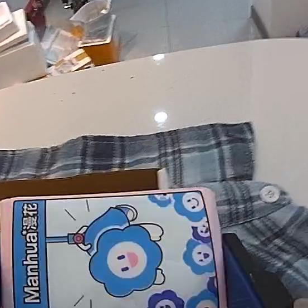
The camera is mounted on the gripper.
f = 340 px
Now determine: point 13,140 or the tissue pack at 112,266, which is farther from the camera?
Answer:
Point 13,140
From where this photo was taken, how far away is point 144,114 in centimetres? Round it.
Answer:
28 cm
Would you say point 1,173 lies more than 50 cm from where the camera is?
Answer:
No
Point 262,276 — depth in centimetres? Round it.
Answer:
9 cm
